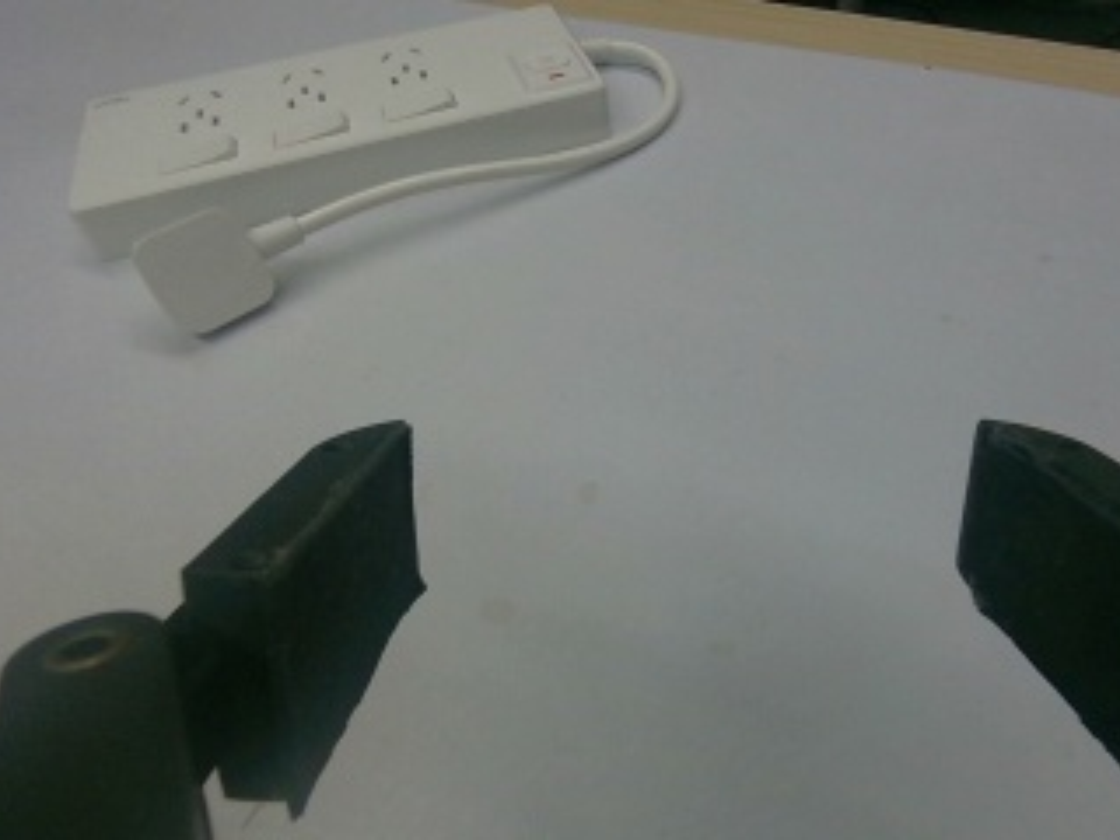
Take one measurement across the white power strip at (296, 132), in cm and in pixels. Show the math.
True size ≈ 21.0 cm
Opposite edges: (76, 185), (590, 62)
Size in pixels = √((590 − 76)² + (185 − 62)²) = 529 px
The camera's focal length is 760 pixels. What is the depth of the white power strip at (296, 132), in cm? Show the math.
Distance from the camera = focal length × true size / size in pixels = 760 × 21.0 / 529 = 30.2 cm
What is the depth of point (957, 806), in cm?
16.4
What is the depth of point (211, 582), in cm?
6.5
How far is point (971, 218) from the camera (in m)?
0.286
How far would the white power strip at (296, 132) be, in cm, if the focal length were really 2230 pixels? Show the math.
Distance from the camera = focal length × true size / size in pixels = 2230 × 21.0 / 529 = 88.5 cm
